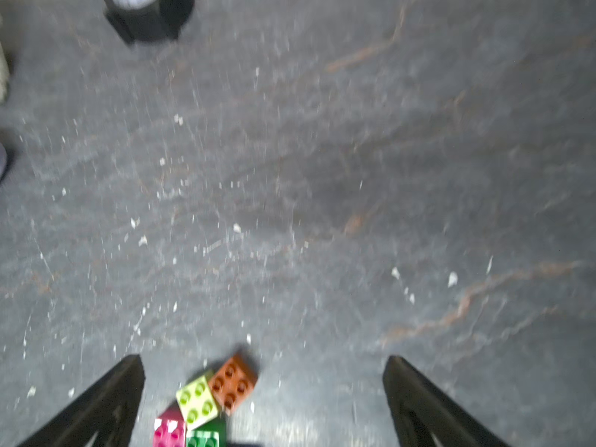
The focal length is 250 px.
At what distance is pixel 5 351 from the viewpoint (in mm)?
252

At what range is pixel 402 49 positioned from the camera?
0.289 metres

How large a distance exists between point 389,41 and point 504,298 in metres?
0.265

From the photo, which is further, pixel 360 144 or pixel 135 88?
pixel 135 88

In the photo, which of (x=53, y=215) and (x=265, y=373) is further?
(x=53, y=215)

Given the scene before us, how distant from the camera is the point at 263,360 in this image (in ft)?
0.790

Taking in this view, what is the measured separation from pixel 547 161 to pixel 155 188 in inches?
15.51

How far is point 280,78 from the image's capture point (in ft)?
0.956

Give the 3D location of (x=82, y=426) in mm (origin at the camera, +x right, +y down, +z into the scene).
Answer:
(-52, 46, 54)

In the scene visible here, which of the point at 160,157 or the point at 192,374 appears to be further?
the point at 160,157

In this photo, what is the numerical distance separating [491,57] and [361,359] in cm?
30.8

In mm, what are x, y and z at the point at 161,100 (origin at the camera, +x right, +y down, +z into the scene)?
(-173, -145, 296)

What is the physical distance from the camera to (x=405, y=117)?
0.901ft

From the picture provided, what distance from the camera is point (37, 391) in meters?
0.243

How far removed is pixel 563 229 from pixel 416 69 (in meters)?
0.192

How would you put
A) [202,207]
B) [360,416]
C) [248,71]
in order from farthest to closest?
[248,71] → [202,207] → [360,416]

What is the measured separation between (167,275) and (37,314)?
168 mm

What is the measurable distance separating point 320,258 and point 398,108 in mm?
168

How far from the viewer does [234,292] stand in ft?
0.827

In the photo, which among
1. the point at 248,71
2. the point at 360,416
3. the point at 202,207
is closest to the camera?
the point at 360,416

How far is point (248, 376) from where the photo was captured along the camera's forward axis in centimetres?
22.4

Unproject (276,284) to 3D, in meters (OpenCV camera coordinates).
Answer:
(-0.024, 0.057, 0.252)

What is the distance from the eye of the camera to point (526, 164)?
0.856 feet
